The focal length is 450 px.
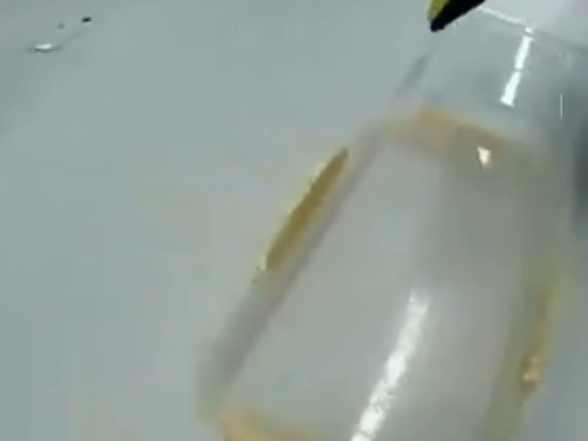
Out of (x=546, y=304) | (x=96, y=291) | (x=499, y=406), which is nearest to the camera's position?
(x=499, y=406)

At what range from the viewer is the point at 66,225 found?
0.708 feet

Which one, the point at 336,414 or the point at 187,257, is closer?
the point at 336,414

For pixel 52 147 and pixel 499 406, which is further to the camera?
pixel 52 147

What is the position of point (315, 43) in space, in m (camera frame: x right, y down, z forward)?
(0.012, -0.131, 0.315)

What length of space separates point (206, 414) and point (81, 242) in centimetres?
11.1

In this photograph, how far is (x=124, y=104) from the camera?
0.926 ft

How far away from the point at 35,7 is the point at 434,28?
54.9cm

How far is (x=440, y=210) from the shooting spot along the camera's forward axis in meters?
0.203

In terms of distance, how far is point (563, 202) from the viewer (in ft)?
0.665

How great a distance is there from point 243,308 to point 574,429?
0.139 meters

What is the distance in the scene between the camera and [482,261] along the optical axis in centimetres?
18.3

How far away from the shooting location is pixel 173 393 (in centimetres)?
15.6

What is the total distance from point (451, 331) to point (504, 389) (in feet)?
0.102

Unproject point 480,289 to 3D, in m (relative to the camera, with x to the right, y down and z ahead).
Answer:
(0.077, 0.028, 0.174)

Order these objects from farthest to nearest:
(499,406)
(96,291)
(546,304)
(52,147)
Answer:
(52,147)
(96,291)
(546,304)
(499,406)

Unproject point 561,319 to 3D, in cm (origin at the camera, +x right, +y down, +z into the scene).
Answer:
(11.1, 4.0, 16.1)

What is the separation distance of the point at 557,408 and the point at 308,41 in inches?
11.32

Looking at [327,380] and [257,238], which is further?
[257,238]

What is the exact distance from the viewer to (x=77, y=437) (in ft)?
0.477

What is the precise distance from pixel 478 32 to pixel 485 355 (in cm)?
28.4

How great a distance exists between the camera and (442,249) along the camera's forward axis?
18.8 cm

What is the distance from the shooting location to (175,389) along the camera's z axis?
157 mm
